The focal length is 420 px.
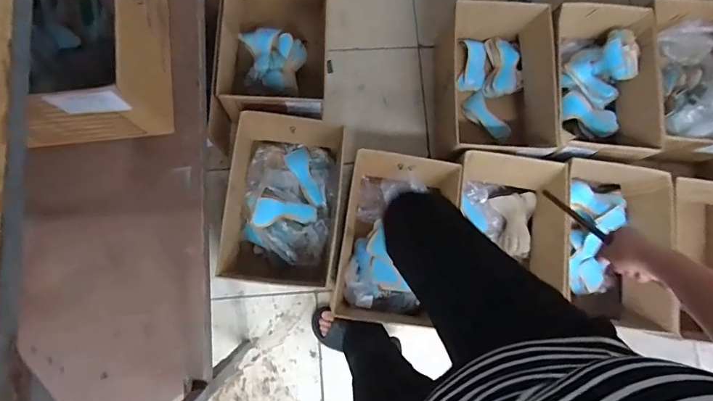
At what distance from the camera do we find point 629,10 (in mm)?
1196

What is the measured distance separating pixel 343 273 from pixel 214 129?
0.609 m

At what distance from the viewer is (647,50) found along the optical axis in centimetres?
122.9

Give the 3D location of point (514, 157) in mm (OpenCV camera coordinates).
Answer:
(464, -126, 1238)

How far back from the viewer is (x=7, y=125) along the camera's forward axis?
0.316 m

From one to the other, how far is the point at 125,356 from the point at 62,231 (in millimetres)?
263

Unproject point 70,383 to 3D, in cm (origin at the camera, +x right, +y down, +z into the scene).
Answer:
(-53.2, 34.0, 76.8)

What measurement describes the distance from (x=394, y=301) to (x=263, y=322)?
15.93 inches

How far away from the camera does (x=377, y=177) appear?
1262 millimetres

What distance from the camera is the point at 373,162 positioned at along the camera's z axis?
124.4cm

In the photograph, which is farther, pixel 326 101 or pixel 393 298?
pixel 326 101

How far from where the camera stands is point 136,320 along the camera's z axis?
803mm

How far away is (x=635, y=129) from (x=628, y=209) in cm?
24.3

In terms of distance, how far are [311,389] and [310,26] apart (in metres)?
1.133

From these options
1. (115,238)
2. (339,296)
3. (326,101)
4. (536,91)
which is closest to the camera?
(115,238)

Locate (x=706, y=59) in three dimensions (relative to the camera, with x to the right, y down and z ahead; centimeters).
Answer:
(99.3, -40.2, 120.3)

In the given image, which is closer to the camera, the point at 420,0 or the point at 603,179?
the point at 603,179

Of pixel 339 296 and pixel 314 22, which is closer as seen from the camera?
pixel 339 296

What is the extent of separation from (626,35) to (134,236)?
142.7 cm

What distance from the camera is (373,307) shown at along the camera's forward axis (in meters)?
1.196

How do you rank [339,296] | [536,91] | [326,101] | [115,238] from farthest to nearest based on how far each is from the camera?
[326,101] → [536,91] → [339,296] → [115,238]

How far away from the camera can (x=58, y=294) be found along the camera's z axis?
769mm

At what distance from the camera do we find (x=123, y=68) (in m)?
0.749
